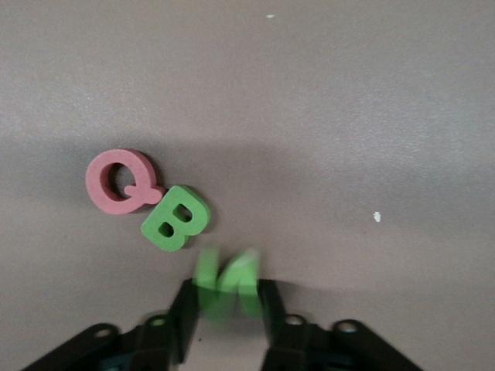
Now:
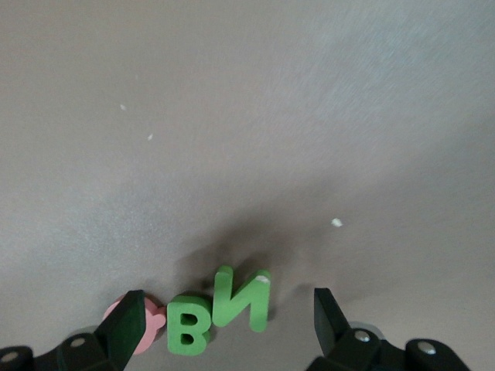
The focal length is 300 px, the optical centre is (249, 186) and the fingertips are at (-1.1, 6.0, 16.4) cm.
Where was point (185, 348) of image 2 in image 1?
[158, 237]
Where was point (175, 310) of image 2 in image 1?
[177, 196]
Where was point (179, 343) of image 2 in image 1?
[156, 229]
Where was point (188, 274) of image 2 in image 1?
[209, 172]
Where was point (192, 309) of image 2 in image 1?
[194, 207]
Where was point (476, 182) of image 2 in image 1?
out of view
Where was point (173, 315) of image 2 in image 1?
[170, 200]
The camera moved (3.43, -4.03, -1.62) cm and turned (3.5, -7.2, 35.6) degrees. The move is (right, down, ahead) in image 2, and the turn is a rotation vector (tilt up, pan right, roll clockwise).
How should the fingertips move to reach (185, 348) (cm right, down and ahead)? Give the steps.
In image 1: (158, 237)
Lens distortion: small
Corrected for the turn = (158, 237) rotated by (-3.5, 7.2, -35.6) degrees = (246, 286)
Disparity in y = 286 - 348 = -62 px
Pixels from centre = 286 - 186 = 100 px
Depth = (focal length × move down - pixels from centre × move ahead) / disparity = (300 × (-4.03) - 100 × (-1.62)) / (-62) = (-1209 - (-162)) / (-62) = -1047 / (-62) = 16.9 cm
Right of the camera = (x - centre x) × depth / focal length = (185 - 249) × 16.9 / 300 = -3.6 cm
Down from the camera = (y - centre y) × depth / focal length = (348 - 186) × 16.9 / 300 = 9.1 cm
Offset = (right, down, depth) - fingertips = (-3.6, 9.1, 16.9) - (-1.1, 6.0, 16.4) = (-2.5, 3.1, 0.5) cm
Is that point where the fingertips would close? no
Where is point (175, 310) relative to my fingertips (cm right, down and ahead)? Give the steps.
In image 1: (177, 196)
Lens distortion: small
Corrected for the turn = (177, 196) rotated by (-3.5, 7.2, -35.6) degrees = (238, 241)
Disparity in y = 241 - 310 = -69 px
Pixels from centre = 241 - 186 = 55 px
Depth = (focal length × move down - pixels from centre × move ahead) / disparity = (300 × (-4.03) - 55 × (-1.62)) / (-69) = (-1209 - (-89.1)) / (-69) = -1119.9 / (-69) = 16.2 cm
Right of the camera = (x - centre x) × depth / focal length = (175 - 249) × 16.2 / 300 = -4.0 cm
Down from the camera = (y - centre y) × depth / focal length = (310 - 186) × 16.2 / 300 = 6.7 cm
Offset = (right, down, depth) - fingertips = (-4.0, 6.7, 16.2) - (-1.1, 6.0, 16.4) = (-2.9, 0.7, -0.2) cm
Is that point where the fingertips would close? maybe
